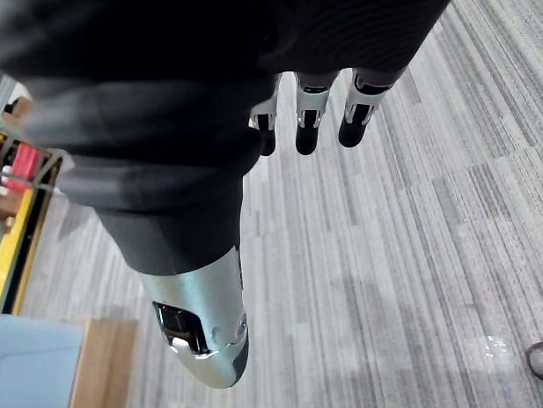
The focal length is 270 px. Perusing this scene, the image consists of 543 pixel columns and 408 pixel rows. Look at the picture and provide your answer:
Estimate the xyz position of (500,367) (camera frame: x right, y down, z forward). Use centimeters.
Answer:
(39.0, 27.8, 44.5)

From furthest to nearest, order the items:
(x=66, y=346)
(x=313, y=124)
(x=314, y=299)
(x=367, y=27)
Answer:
(x=66, y=346) → (x=314, y=299) → (x=313, y=124) → (x=367, y=27)

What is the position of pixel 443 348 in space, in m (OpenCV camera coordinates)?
(0.327, 0.273, 0.500)

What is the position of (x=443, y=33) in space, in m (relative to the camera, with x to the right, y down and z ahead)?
(0.453, -0.449, 0.714)

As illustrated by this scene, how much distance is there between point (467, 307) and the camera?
1.635 ft

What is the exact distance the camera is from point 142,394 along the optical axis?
104.9 centimetres

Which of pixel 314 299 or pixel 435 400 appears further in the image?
pixel 314 299

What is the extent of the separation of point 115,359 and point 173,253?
4.261 feet

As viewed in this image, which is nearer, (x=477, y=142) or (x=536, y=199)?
(x=536, y=199)

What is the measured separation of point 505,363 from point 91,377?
123.5 cm

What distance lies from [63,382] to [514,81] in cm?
155.6

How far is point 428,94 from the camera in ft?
2.244

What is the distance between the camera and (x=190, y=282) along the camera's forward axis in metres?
0.069

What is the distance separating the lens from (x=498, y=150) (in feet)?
1.822

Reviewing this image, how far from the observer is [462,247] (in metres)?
0.535

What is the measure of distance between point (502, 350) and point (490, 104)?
1.629 feet

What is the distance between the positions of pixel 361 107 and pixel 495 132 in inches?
23.41

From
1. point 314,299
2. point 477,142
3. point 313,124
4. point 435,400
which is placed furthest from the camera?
point 314,299

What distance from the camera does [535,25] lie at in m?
0.579

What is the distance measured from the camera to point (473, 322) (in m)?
0.486

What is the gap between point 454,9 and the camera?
0.716 m

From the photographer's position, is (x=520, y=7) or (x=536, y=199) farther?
(x=520, y=7)

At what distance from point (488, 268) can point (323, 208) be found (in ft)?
1.265
